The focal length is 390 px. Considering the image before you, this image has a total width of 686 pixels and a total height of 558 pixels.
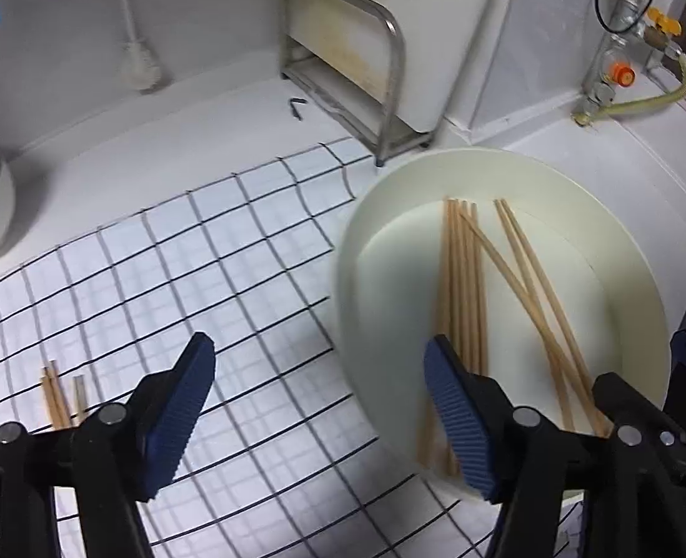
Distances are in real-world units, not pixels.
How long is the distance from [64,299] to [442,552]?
37.9cm

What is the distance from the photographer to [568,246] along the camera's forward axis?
33.8 centimetres

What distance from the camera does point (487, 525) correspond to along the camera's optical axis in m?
0.23

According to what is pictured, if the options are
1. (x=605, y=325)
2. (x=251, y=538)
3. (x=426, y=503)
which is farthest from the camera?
(x=605, y=325)

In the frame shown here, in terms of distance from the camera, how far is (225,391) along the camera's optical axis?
0.27m

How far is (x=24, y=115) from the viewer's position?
299mm

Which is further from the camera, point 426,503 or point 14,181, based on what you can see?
point 14,181

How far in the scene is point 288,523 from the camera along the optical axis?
0.750 ft

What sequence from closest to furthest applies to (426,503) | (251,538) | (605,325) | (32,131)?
(251,538) < (426,503) < (605,325) < (32,131)

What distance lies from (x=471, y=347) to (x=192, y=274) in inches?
9.43

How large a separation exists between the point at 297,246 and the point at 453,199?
0.505 ft

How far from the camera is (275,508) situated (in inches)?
9.19

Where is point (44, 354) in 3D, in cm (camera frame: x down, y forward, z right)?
(7.5, 26.0, -26.2)

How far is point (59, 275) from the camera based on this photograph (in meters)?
0.29

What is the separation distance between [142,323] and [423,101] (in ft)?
1.03

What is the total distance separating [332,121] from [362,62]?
10.3 centimetres

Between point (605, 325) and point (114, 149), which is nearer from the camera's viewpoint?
point (605, 325)

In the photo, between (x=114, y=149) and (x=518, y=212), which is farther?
(x=114, y=149)

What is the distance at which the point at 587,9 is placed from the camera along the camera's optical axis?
0.32 meters

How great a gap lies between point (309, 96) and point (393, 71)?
0.19 meters

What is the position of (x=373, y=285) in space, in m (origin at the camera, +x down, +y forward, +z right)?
(0.005, 0.301, 0.024)

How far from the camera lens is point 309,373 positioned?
286mm

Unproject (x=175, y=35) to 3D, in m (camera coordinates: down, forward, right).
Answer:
(-0.283, 0.353, -0.196)
